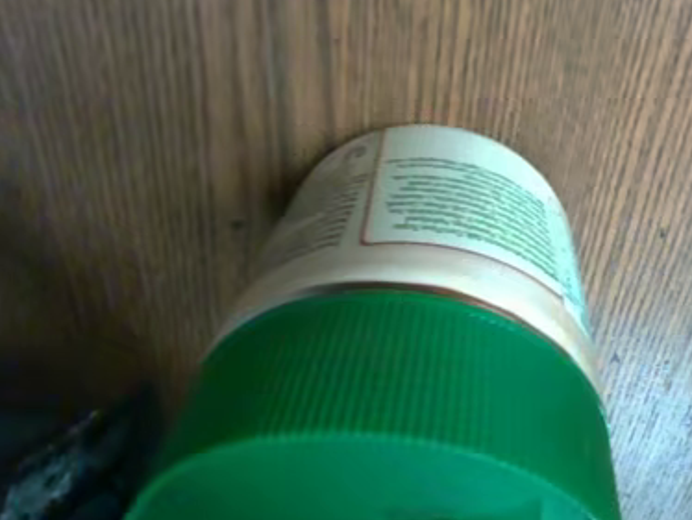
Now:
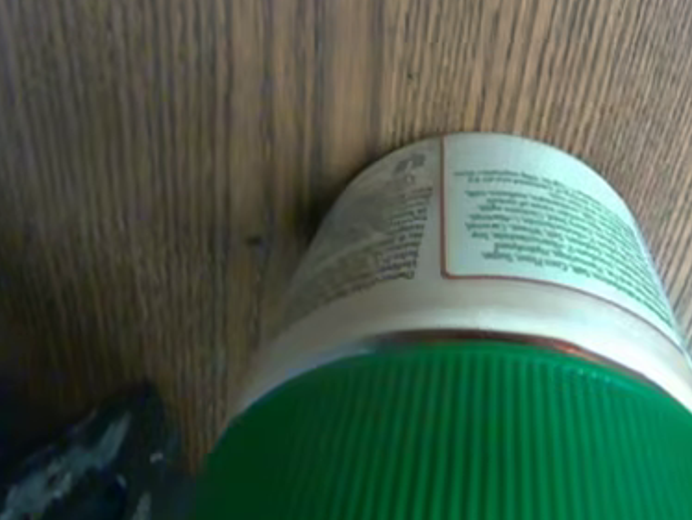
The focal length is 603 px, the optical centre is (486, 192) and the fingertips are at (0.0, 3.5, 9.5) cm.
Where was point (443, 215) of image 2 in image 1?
[370, 196]
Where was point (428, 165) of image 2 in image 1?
[367, 155]
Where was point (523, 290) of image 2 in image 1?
[422, 252]
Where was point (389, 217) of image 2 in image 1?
[330, 199]
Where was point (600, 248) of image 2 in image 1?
[498, 218]
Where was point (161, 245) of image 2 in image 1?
[158, 231]
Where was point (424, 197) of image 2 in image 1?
[359, 181]
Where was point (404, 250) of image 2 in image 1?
[335, 225]
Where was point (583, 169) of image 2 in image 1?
[506, 152]
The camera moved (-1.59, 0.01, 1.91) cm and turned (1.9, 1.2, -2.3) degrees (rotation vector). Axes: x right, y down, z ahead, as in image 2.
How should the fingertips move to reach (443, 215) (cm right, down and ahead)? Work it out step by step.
Match in image 1: (370, 196)
Lens distortion: small
Corrected for the turn = (370, 196) rotated by (-1.9, -1.2, 2.3) degrees = (356, 211)
Parallax in x = 356 - 443 = -87 px
Pixels from centre = 356 - 486 = -130 px
Depth = (focal length * move right - pixels from centre * move ahead) / parallax = (603 * (-1.59) - (-130) * 1.91) / (-87) = (-958.77 - (-248.3)) / (-87) = -710.47 / (-87) = 8.2 cm
Right of the camera = (x - centre x) * depth / focal length = (443 - 486) * 8.2 / 603 = -0.6 cm
Down from the camera = (y - centre y) * depth / focal length = (215 - 192) * 8.2 / 603 = 0.3 cm
Offset = (right, down, depth) - fingertips = (-0.6, 0.3, 8.2) - (0.0, 3.5, 9.5) = (-0.6, -3.2, -1.3) cm
Between the fingers? no
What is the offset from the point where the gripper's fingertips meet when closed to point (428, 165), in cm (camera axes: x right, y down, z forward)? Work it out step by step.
Match in image 1: (367, 155)
Lens distortion: small
Corrected for the turn = (367, 155) rotated by (-1.9, -1.2, 2.3) degrees = (355, 170)
Parallax in x = 355 - 428 = -73 px
Pixels from centre = 355 - 486 = -131 px
Depth = (focal length * move right - pixels from centre * move ahead) / parallax = (603 * (-1.59) - (-131) * 1.91) / (-73) = (-958.77 - (-250.21)) / (-73) = -708.56 / (-73) = 9.7 cm
Right of the camera = (x - centre x) * depth / focal length = (428 - 486) * 9.7 / 603 = -0.9 cm
Down from the camera = (y - centre y) * depth / focal length = (165 - 192) * 9.7 / 603 = -0.4 cm
Offset = (right, down, depth) - fingertips = (-0.9, -0.4, 9.7) - (0.0, 3.5, 9.5) = (-0.9, -3.9, 0.2) cm
Between the fingers? no
